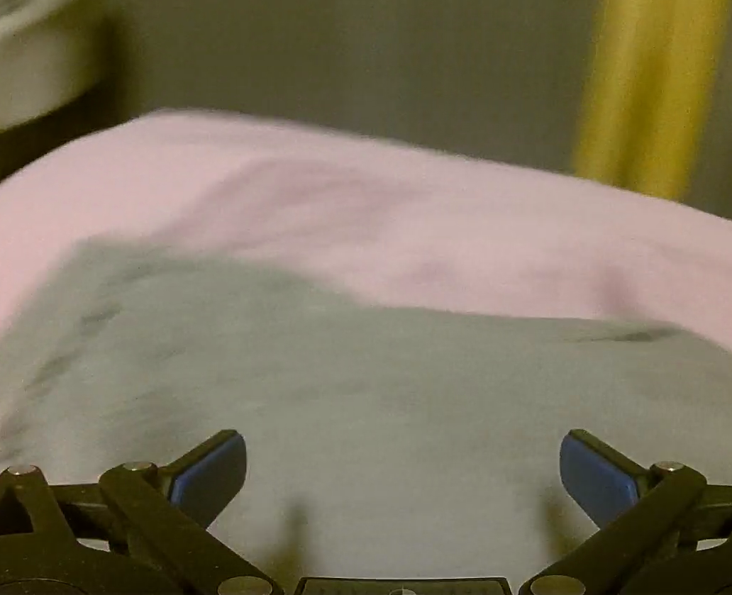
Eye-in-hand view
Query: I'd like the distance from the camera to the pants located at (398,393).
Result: 239 millimetres
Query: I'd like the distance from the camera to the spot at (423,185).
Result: 423 millimetres
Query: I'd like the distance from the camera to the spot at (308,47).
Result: 1101 millimetres
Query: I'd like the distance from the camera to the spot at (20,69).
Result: 979 millimetres
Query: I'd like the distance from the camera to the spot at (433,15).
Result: 967 millimetres
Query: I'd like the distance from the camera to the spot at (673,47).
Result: 828 millimetres
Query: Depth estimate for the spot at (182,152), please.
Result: 477 millimetres
